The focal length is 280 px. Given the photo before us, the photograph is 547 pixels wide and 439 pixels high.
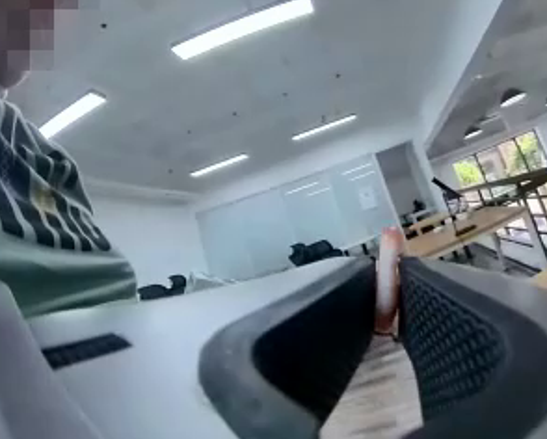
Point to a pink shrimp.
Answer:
(386, 283)

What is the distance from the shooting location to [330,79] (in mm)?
4699

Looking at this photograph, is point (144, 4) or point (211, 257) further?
point (211, 257)

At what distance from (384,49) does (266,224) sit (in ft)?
14.445

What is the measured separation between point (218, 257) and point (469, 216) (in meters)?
5.708

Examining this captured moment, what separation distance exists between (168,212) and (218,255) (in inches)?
58.28

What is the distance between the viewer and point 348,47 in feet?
12.159

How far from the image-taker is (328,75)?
4.560 m

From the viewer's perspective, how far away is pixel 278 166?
6419 millimetres

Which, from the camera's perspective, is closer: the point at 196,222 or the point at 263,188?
the point at 263,188

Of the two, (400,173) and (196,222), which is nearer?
(400,173)

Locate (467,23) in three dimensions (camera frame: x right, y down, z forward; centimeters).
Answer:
(151.4, -157.9, 152.9)

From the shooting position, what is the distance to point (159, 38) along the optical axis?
3046 millimetres

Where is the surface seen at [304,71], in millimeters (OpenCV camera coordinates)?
(384, -2428, 4333)

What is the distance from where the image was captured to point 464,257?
367.6 cm

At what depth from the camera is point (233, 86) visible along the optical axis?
4.439m

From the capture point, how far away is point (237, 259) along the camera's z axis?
691.0 centimetres

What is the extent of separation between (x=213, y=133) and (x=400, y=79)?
4153 millimetres
